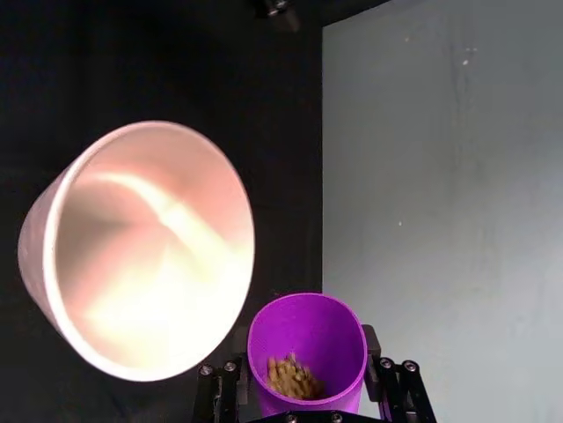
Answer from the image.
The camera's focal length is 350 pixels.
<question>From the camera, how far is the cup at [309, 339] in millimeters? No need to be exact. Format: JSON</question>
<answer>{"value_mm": 169}</answer>
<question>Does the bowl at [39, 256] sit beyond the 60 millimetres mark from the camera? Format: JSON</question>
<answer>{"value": true}</answer>
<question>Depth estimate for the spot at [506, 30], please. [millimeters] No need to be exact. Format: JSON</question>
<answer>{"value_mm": 659}</answer>
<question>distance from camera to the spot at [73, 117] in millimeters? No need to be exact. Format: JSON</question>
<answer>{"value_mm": 218}</answer>
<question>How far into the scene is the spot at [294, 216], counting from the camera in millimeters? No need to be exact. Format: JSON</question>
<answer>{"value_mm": 437}</answer>
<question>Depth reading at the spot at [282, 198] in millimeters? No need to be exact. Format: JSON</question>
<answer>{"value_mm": 417}</answer>
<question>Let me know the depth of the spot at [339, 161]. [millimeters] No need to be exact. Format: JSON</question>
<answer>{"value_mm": 825}</answer>
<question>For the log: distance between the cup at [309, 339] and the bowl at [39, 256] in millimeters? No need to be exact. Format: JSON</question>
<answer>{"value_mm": 124}</answer>
